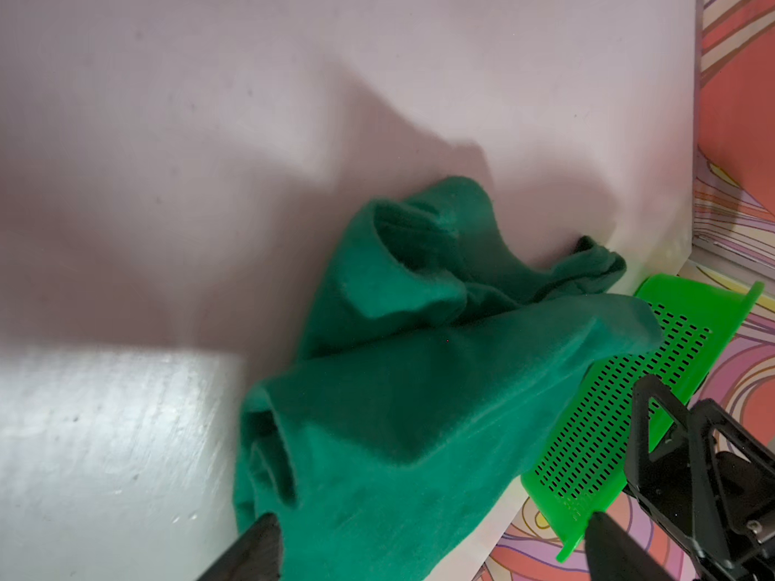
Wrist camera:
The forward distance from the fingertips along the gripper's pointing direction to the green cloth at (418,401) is 1.0in.
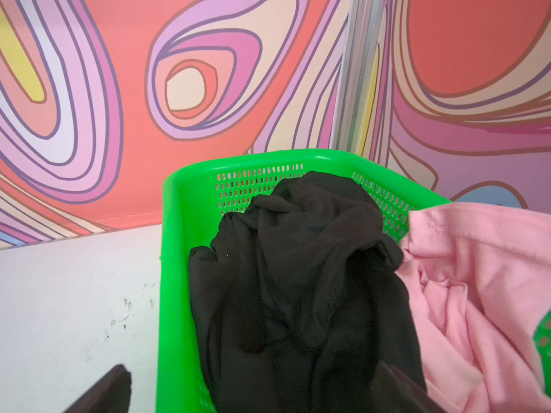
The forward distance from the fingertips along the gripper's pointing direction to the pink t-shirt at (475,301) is 3.8in.
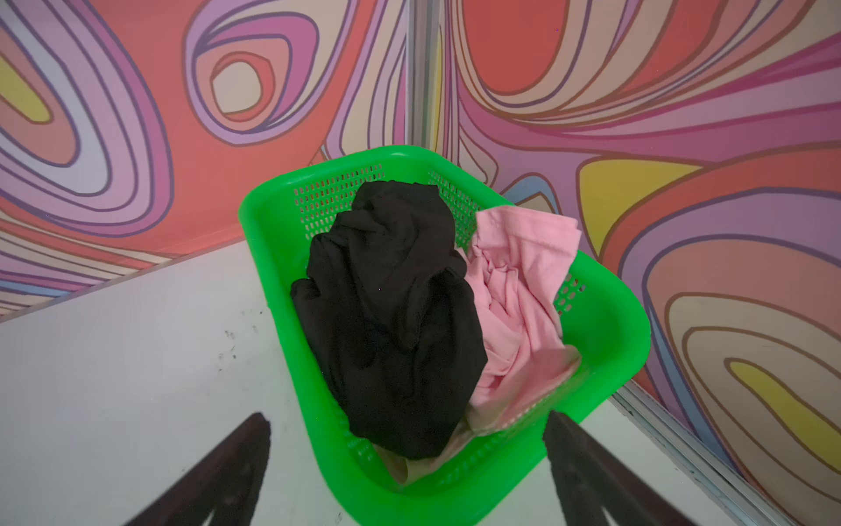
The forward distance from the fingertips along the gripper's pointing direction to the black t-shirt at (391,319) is 5.6in.
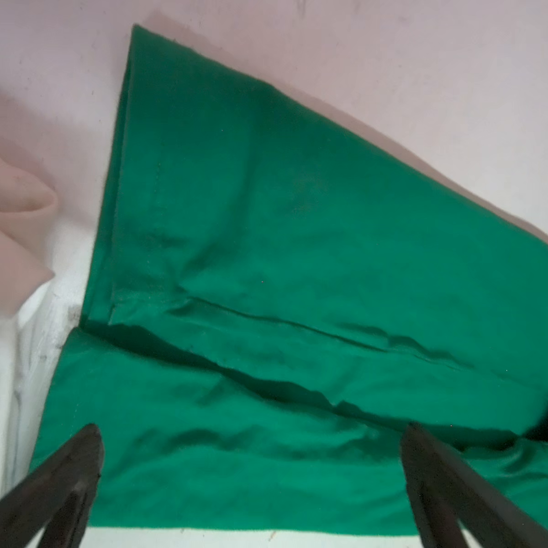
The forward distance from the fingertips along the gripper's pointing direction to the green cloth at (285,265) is 3.3in.
